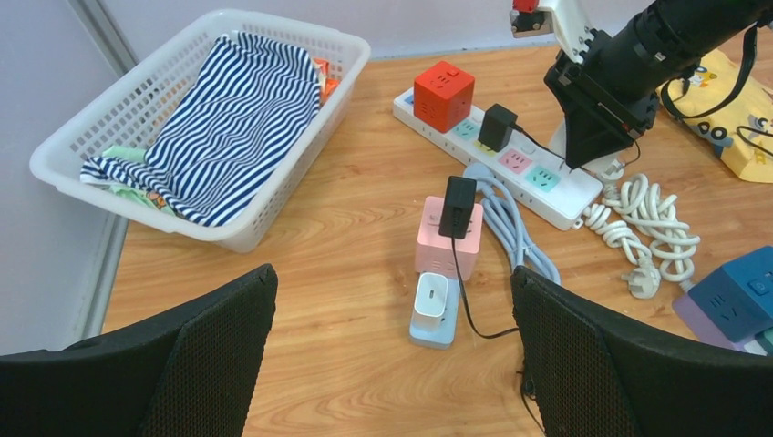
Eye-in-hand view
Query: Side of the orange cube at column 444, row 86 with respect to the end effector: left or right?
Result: Going by the photo, right.
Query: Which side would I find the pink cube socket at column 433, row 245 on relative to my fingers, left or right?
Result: From what I can see, right.
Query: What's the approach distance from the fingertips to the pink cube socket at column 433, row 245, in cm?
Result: Estimated 14.2 centimetres.
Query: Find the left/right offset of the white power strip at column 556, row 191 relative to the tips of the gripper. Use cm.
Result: About 19.4 centimetres right, I think.
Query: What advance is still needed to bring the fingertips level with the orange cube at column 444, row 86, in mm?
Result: 372 millimetres more.
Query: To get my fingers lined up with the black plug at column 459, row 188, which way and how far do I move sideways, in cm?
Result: Just about 5.6 centimetres right.
